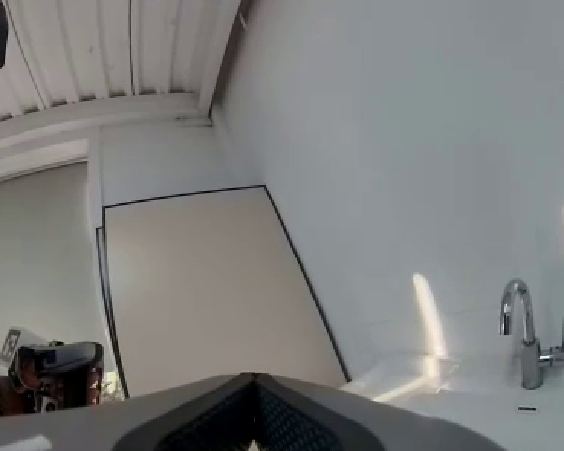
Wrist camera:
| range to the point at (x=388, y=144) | 70.6 cm |
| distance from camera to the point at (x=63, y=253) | 124.8 cm |
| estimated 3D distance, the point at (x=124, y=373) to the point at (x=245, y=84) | 176.1 cm |
